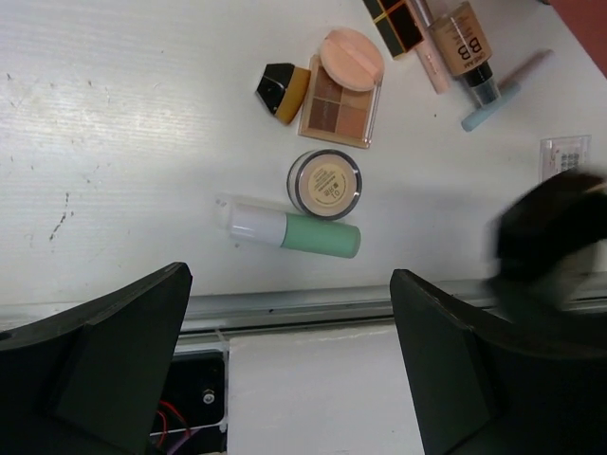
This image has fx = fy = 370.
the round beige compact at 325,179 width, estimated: 2.6 in.
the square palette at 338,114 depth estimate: 13.0 in.
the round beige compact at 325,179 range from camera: 12.5 in.
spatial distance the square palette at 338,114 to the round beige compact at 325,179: 2.5 in.
